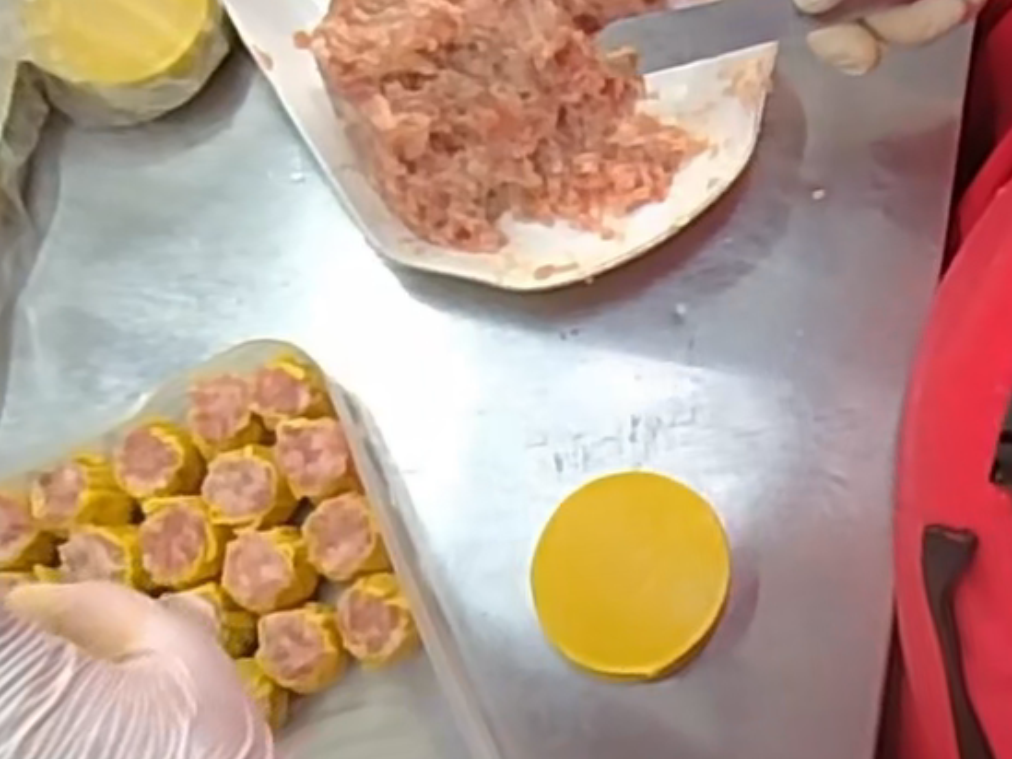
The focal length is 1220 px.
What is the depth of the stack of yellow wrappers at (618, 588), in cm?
46.2
